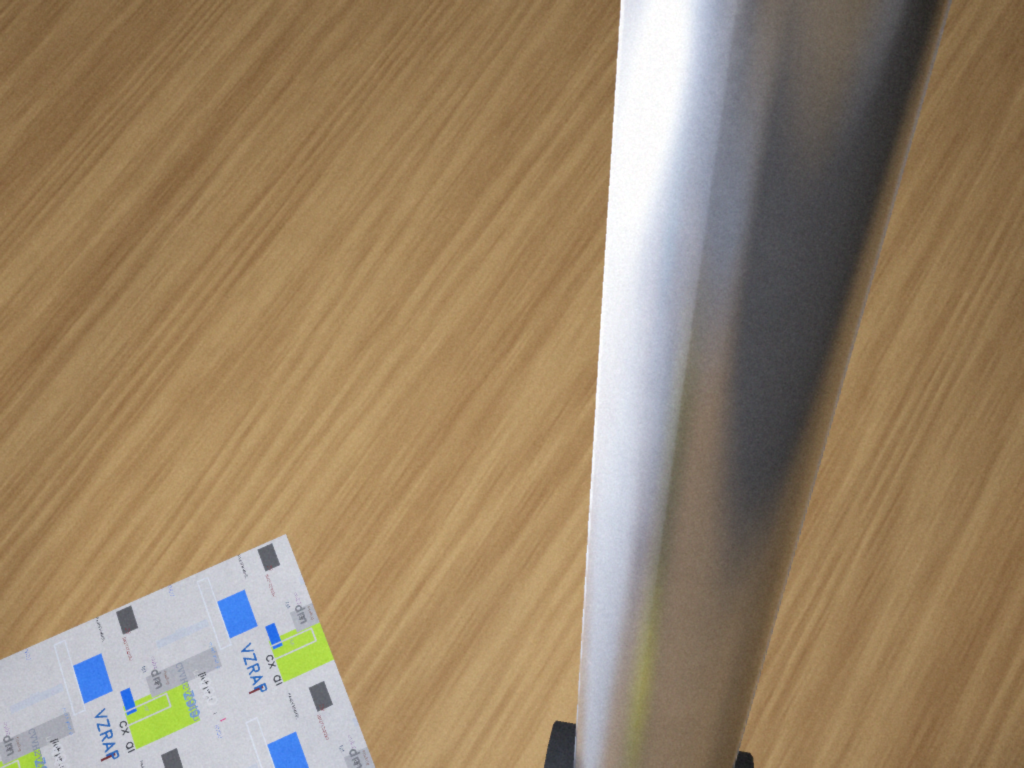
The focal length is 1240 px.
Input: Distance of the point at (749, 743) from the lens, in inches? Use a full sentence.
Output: The camera sees the point at (749, 743) at a depth of 22.8 inches.
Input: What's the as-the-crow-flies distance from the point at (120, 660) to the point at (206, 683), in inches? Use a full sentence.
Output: In the real scene, the point at (120, 660) and the point at (206, 683) are separated by 1.8 inches, point to point.
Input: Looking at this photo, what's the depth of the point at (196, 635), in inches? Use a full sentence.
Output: From the lens, the point at (196, 635) is about 24.3 inches away.
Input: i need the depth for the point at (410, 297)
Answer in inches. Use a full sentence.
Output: From where the picture was taken, the point at (410, 297) is about 26.9 inches away.
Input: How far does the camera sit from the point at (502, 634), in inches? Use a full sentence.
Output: The distance from the camera to the point at (502, 634) is 23.9 inches.
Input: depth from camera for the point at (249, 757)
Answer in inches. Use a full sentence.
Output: As far as I can tell, the point at (249, 757) is 23.3 inches from the camera.
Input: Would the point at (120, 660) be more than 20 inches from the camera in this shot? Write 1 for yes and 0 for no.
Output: 1
